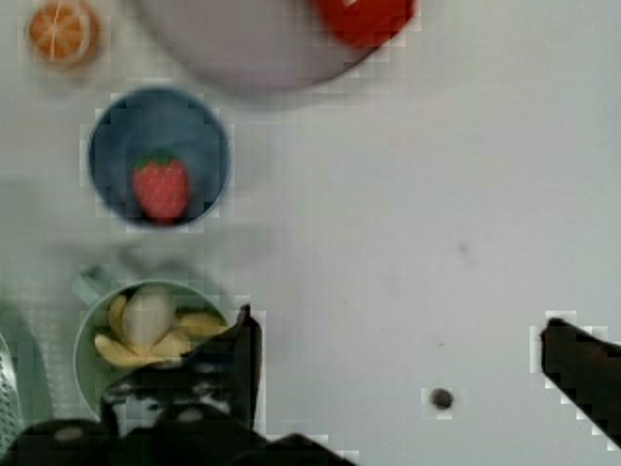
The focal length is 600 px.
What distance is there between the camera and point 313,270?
49.5 cm

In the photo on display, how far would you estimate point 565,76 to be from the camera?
1.651 feet

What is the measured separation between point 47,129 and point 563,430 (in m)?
0.488

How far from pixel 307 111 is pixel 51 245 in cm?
24.0

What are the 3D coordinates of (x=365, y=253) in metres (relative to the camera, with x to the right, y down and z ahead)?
(0.045, 0.017, 0.495)

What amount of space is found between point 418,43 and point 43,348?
399 millimetres

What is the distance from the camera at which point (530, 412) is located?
0.500m

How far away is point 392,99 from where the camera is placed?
1.629 ft

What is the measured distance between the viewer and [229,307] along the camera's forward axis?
0.492 m

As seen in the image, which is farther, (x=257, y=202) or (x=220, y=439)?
(x=257, y=202)

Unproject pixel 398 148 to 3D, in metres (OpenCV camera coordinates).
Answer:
(0.072, -0.070, 0.496)

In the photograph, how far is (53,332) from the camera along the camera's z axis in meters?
0.490

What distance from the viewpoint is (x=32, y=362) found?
484mm

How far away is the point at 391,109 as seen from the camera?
49.6 cm

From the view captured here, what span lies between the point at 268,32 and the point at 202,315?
0.782 ft

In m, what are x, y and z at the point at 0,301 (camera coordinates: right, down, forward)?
(-0.256, 0.057, 0.487)

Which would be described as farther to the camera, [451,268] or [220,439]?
[451,268]

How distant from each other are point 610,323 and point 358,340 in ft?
0.670

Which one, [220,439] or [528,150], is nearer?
[220,439]

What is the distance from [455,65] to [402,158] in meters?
0.089

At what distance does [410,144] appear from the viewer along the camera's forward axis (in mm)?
497
